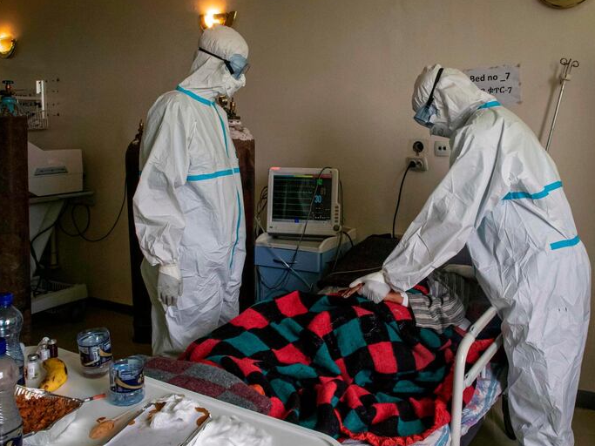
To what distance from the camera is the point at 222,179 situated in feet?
7.04

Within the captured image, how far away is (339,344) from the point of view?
1623 millimetres

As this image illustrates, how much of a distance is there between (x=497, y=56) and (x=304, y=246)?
125 centimetres

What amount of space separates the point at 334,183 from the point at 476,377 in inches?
50.9

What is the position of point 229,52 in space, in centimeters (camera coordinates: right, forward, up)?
(-27, 211, 67)

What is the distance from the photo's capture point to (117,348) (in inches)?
123

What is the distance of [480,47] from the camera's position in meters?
2.48

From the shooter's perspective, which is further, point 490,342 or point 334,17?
point 334,17

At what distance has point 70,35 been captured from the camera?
3.66 m

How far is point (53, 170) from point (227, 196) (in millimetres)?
1802

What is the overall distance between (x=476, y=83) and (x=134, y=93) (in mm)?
2121

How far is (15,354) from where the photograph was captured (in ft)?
3.99

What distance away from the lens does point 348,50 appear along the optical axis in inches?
109

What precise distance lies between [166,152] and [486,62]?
152cm

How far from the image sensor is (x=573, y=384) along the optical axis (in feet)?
5.68

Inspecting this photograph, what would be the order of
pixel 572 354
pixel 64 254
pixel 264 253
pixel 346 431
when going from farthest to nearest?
pixel 64 254
pixel 264 253
pixel 572 354
pixel 346 431

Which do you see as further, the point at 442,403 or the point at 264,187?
the point at 264,187

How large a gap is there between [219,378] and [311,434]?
0.36m

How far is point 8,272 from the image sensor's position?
2733 millimetres

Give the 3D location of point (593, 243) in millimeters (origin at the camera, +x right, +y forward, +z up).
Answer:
(1317, 2386, -91)

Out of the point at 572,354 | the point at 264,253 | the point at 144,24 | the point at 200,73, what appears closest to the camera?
the point at 572,354

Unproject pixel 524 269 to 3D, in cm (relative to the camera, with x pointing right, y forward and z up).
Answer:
(70, 165, -14)

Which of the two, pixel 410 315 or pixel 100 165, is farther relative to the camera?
pixel 100 165
